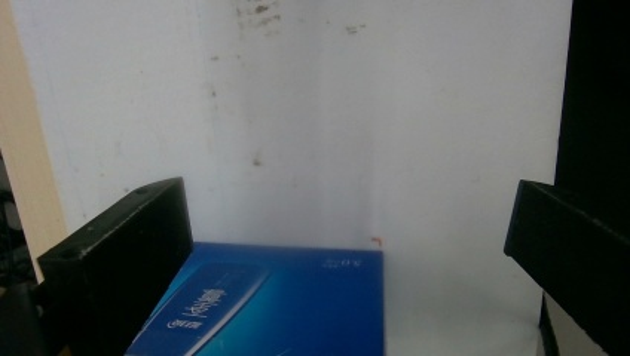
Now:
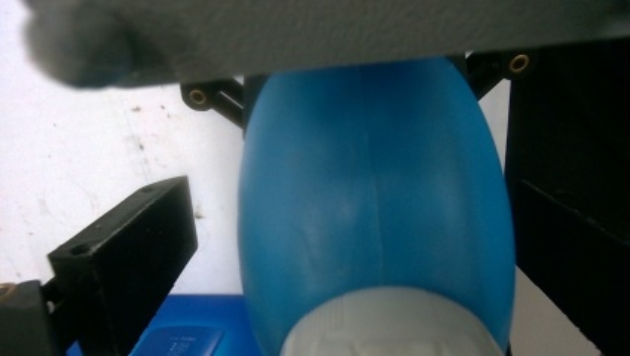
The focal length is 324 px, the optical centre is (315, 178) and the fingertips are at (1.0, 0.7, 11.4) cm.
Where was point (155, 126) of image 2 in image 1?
[229, 75]
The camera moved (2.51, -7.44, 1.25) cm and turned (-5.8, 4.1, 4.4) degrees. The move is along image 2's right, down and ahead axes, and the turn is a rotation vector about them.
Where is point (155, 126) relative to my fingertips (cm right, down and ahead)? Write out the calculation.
Same point in image 1: (229, 75)
Lens distortion: small
Corrected for the turn = (229, 75) rotated by (5.8, -4.1, -4.4) degrees = (190, 43)
Parallax in y = 43 - 126 = -83 px
Pixels from centre = 43 - 178 = -135 px
Depth = (focal length × move down - pixels from centre × move ahead) / parallax = (324 × (-7.44) - (-135) × 1.25) / (-83) = (-2410.56 - (-168.75)) / (-83) = -2241.81 / (-83) = 27.0 cm
Right of the camera ≈ -13.5 cm
Down from the camera ≈ -4.3 cm
From the fingertips = (right, down, depth) - fingertips = (-13.5, -4.3, 27.0) - (1.0, 0.7, 11.4) = (-14.5, -5.0, 15.6) cm
Between the fingers? no
